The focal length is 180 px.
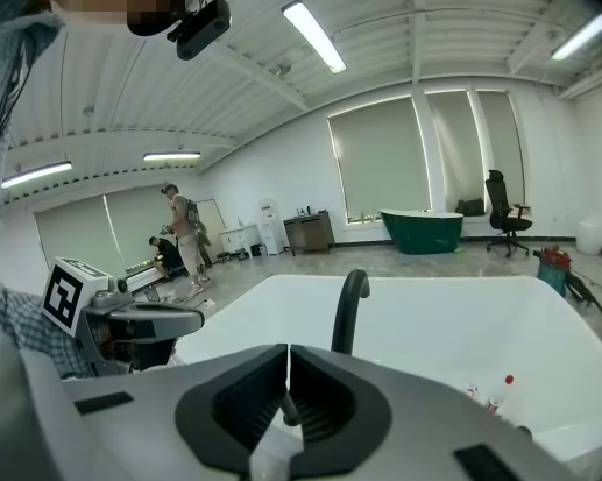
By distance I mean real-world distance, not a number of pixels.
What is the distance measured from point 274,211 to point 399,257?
276.9 centimetres

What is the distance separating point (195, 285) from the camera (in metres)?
2.698

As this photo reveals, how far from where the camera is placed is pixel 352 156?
10.548 feet

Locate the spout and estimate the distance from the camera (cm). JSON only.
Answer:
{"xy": [349, 306], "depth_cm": 19.3}

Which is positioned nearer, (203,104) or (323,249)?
(203,104)

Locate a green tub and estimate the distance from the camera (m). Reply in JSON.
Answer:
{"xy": [422, 230], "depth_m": 2.300}

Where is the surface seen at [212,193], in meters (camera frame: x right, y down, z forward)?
(-2.685, -1.470, 4.936)

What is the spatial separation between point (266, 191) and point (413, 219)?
314.5 centimetres

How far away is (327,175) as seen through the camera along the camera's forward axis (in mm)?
3435

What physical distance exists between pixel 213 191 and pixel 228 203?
0.738 meters

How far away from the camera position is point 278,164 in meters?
3.783

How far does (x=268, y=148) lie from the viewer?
3.769 meters

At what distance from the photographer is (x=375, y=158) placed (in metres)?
3.047

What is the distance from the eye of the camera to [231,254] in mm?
4536

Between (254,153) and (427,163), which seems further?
(254,153)

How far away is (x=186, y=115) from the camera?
2273 mm

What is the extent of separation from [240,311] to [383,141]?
351.5 cm

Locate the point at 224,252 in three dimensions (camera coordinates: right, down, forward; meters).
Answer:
(-2.135, 0.305, 4.589)

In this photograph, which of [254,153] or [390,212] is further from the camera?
[254,153]
